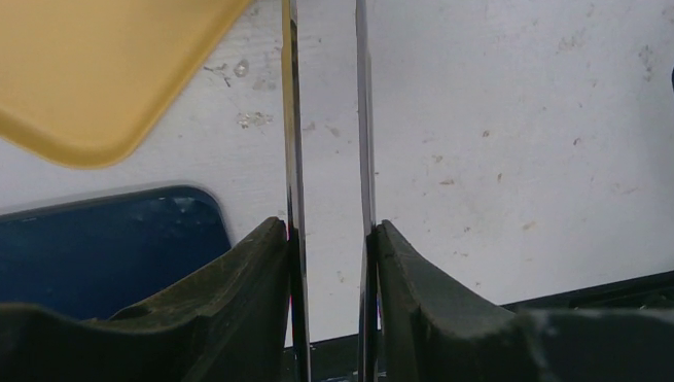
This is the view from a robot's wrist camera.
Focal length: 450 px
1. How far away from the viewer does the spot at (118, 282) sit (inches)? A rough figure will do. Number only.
13
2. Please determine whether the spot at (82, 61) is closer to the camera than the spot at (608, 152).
Yes
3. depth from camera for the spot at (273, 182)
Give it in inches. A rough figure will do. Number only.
12
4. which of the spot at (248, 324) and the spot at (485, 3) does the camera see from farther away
spot at (485, 3)
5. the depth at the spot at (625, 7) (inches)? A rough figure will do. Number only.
11
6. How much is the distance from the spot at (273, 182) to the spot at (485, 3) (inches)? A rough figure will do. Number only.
7
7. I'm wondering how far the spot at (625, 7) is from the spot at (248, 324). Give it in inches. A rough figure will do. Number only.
12
